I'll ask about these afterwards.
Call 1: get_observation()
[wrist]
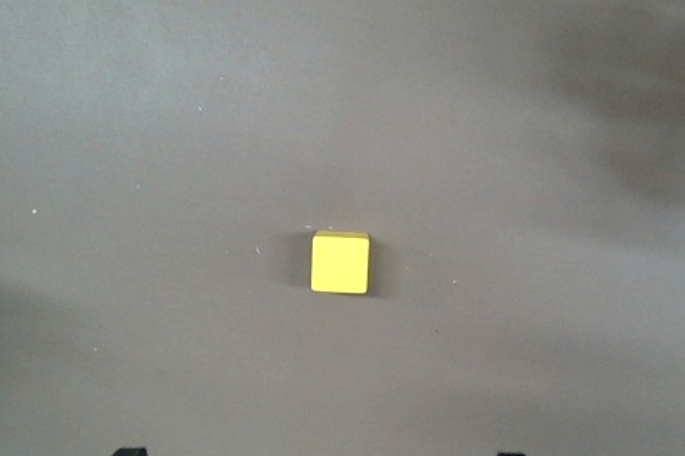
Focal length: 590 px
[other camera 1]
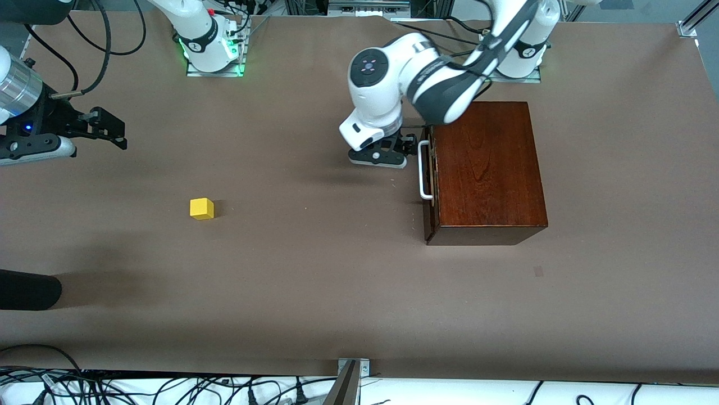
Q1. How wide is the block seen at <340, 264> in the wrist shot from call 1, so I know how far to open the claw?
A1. 2 inches.

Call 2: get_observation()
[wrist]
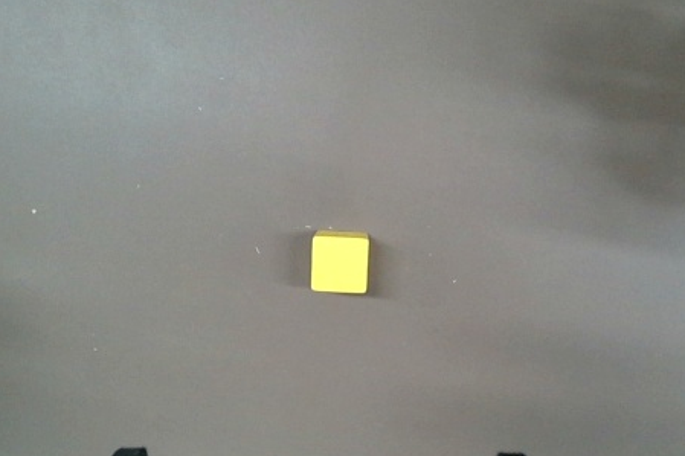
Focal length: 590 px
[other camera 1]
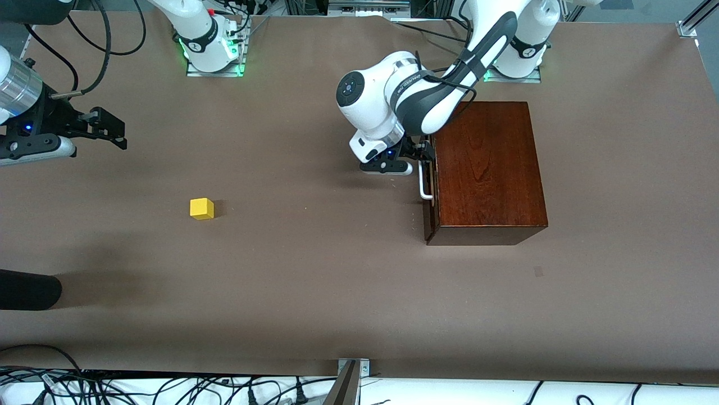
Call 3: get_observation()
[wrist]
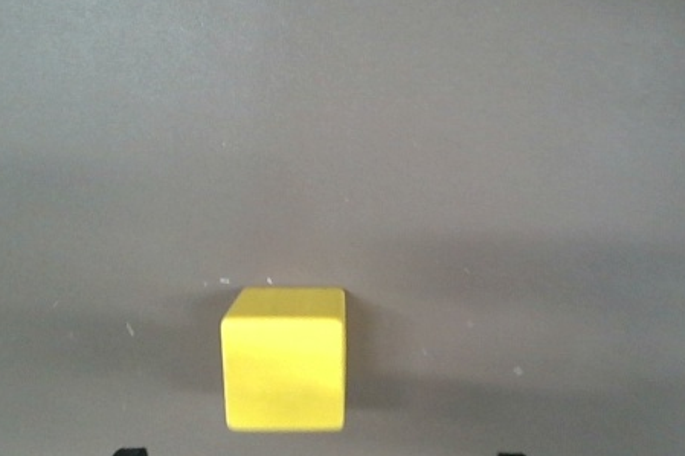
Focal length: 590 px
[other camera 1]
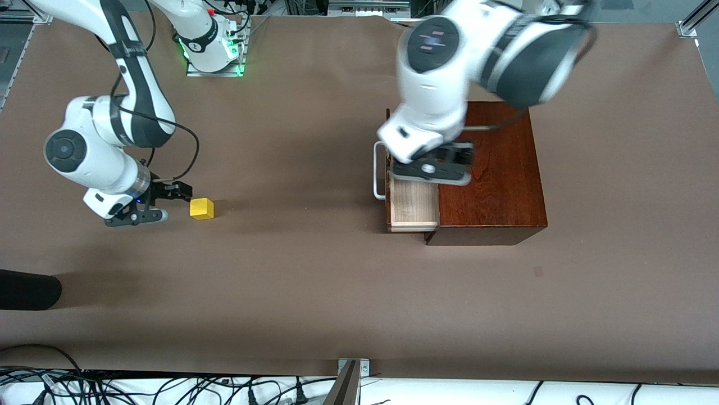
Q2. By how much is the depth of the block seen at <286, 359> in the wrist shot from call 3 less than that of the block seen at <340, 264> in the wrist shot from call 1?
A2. 11 inches.

